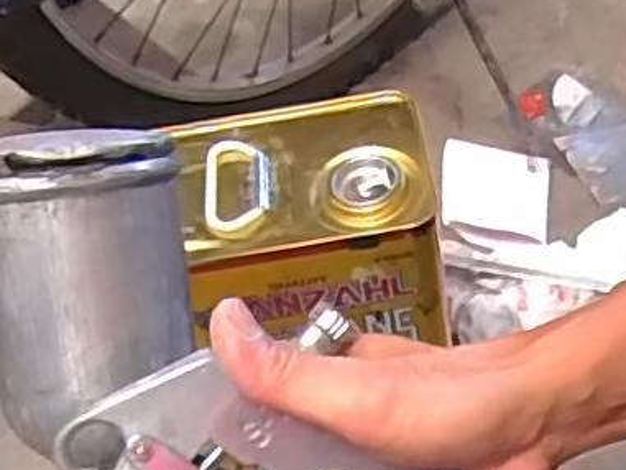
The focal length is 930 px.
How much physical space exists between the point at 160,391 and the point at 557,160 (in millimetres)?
577

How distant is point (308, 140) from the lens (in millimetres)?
527

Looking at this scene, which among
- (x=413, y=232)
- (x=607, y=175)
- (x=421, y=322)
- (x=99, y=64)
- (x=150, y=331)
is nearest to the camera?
(x=150, y=331)

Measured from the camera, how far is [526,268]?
731 millimetres

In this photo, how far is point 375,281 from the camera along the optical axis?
1.637 feet

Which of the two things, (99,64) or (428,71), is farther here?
(428,71)

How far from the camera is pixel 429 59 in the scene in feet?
3.146

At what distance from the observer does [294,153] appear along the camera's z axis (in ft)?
1.708

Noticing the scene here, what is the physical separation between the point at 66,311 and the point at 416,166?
8.91 inches

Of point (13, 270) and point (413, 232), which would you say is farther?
point (413, 232)

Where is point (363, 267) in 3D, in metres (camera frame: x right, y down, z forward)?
(0.027, 0.017, 0.488)

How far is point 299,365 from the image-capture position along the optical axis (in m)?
0.305

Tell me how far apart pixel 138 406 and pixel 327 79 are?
65.5 cm

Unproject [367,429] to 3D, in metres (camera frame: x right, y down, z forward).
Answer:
(0.018, 0.063, 0.299)

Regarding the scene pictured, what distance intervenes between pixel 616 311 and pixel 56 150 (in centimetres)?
20.4

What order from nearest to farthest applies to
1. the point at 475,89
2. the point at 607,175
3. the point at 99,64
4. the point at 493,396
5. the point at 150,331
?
the point at 493,396 < the point at 150,331 < the point at 99,64 < the point at 607,175 < the point at 475,89

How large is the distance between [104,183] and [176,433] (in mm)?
89

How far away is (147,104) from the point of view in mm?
762

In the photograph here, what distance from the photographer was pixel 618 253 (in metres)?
0.728

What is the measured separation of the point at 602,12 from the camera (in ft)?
3.145

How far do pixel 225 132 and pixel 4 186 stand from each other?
226 millimetres

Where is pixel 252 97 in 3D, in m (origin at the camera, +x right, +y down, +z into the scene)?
(-0.054, -0.125, 0.854)

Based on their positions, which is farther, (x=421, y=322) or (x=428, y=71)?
(x=428, y=71)
